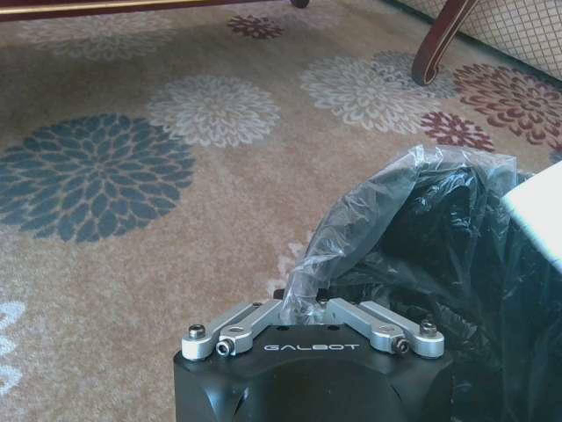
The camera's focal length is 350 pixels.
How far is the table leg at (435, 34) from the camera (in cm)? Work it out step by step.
Actual span: about 7.7 cm
Opposite edges: (428, 30), (449, 43)
Span in the image = sqrt((449 - 428)^2 + (43 - 30)^2) = 25 px
Distance = focal length * actual span / span in the image = 350 * 7.7 / 25 = 107.8 cm
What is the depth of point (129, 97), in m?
0.871
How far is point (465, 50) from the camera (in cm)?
144.7
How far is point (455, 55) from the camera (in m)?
1.385
